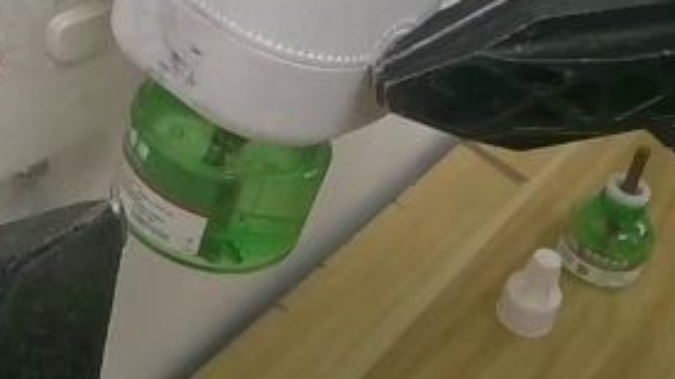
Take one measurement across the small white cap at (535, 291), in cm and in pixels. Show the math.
True size ≈ 4.4 cm
Edge pixels: (514, 333), (555, 252)
Size in the image = √((555 - 514)² + (333 - 252)²) = 91 px
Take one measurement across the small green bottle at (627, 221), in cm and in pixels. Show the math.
True size ≈ 3.7 cm
Edge pixels: (585, 201), (653, 234)
Size in the image = √((653 - 585)² + (234 - 201)²) = 76 px
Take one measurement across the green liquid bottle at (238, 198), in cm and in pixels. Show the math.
True size ≈ 3.8 cm
Edge pixels: (125, 158), (305, 222)
Size in the image = √((305 - 125)² + (222 - 158)²) = 191 px
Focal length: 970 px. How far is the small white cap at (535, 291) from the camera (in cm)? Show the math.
Distance from the camera = focal length · true size / size in the image = 970 · 4.4 / 91 = 46.9 cm
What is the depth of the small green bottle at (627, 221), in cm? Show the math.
Distance from the camera = focal length · true size / size in the image = 970 · 3.7 / 76 = 47.2 cm
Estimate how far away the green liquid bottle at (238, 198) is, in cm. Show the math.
Distance from the camera = focal length · true size / size in the image = 970 · 3.8 / 191 = 19.3 cm
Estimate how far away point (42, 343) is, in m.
0.078
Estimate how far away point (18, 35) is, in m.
0.194
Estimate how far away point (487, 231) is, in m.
0.510
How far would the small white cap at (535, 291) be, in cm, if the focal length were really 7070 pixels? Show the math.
Distance from the camera = focal length · true size / size in the image = 7070 · 4.4 / 91 = 341.8 cm
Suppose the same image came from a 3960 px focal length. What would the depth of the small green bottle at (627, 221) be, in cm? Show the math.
Distance from the camera = focal length · true size / size in the image = 3960 · 3.7 / 76 = 192.8 cm
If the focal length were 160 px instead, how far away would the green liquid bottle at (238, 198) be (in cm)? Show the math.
Distance from the camera = focal length · true size / size in the image = 160 · 3.8 / 191 = 3.2 cm
